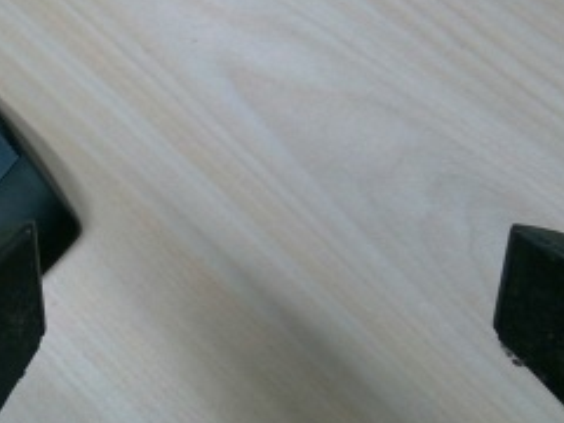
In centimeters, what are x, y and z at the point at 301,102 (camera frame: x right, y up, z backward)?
(0.6, 3.6, -16.8)

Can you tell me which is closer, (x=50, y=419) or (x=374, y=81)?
(x=50, y=419)

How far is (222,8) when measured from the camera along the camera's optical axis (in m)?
0.174

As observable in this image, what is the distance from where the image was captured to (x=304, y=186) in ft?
0.534

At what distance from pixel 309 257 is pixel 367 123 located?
0.047 metres

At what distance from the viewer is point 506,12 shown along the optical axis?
17.8cm

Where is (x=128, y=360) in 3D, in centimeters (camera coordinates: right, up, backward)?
(-4.6, -4.5, -14.9)

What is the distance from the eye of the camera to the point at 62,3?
0.173 metres

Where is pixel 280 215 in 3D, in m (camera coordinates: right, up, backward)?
(-0.001, -0.001, -0.161)

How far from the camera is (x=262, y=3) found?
175mm

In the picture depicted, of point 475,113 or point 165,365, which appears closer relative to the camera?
point 165,365

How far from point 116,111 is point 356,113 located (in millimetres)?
79

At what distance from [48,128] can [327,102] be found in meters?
0.093

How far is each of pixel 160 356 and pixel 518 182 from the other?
12.2 cm

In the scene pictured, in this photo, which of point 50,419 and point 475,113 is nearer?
point 50,419

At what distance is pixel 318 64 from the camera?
0.563 ft

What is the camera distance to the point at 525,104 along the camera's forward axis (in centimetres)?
17.2

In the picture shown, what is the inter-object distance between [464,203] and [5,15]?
0.168 m

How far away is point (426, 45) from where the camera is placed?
0.174 m

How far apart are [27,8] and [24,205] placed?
77 millimetres

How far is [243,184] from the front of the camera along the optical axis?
0.531 ft
